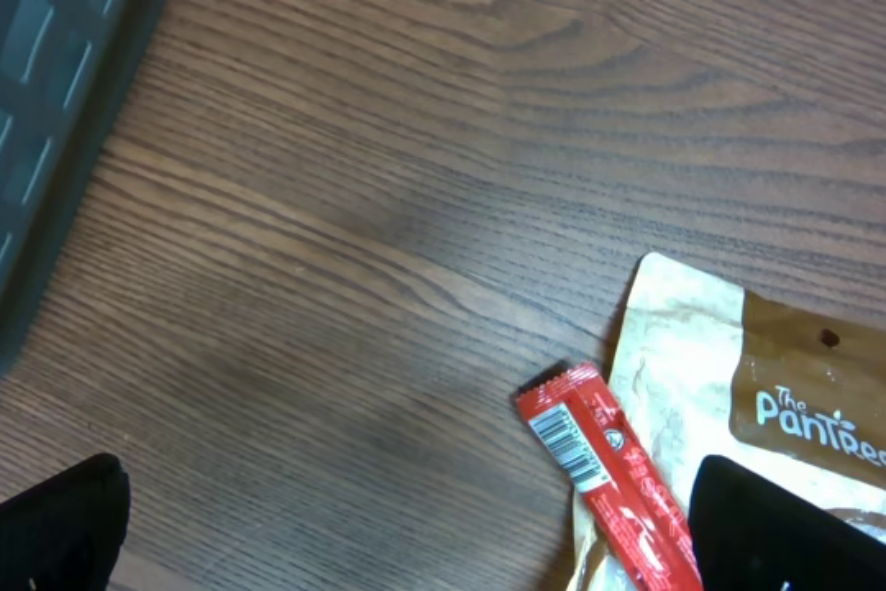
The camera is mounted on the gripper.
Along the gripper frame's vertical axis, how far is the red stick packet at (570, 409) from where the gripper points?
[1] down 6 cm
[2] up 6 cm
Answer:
1
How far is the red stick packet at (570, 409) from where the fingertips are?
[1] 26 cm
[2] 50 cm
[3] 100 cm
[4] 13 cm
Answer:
4
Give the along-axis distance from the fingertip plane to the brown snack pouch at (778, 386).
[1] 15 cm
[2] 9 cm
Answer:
2
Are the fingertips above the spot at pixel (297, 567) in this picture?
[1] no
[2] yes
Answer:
2
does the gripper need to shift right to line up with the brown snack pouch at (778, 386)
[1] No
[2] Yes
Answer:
2
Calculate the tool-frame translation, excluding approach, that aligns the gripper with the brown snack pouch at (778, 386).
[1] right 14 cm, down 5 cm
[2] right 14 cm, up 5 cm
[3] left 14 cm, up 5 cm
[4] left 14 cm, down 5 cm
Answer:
1
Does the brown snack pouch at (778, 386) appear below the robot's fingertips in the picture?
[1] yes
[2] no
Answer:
2
